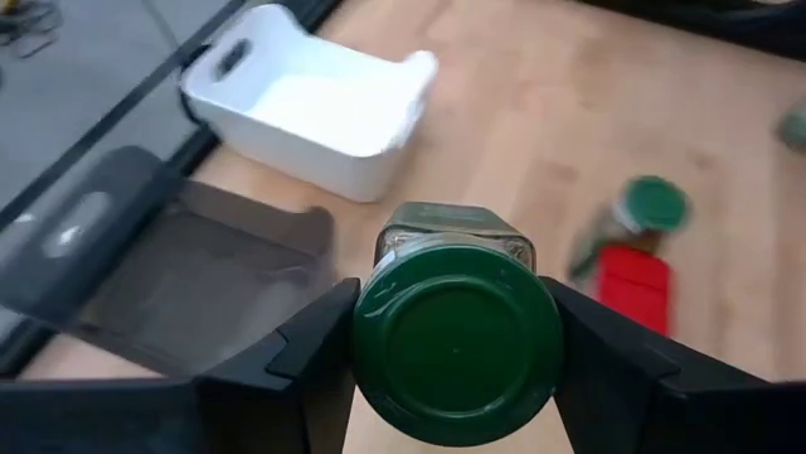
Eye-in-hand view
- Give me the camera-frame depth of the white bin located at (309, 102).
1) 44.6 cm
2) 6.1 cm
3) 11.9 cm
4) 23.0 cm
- 1)
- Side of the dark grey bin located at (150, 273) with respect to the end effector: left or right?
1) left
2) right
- 1)
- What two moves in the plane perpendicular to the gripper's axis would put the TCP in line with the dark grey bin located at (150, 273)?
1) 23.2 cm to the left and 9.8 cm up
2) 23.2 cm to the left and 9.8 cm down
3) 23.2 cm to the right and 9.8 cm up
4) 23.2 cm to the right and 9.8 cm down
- 2)
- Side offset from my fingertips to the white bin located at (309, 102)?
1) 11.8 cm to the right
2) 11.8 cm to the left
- 2)
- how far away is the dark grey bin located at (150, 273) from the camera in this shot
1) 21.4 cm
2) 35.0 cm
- 2)
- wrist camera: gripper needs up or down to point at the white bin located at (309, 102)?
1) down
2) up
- 2)
